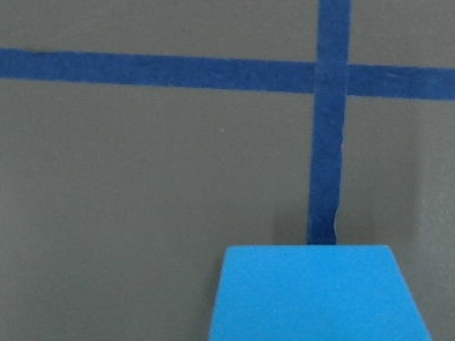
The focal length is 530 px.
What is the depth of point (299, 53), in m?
0.168
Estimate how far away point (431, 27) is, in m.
0.164
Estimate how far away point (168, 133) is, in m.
0.175
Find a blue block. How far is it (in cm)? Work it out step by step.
Location: (299, 309)
Edge pixels: (215, 309), (416, 309)
Apparent span = 416 − 215 = 201 px
Physical span ≈ 4.7 cm
Depth = focal length × physical span / apparent span = 530 × 4.7 / 201 = 12.4 cm
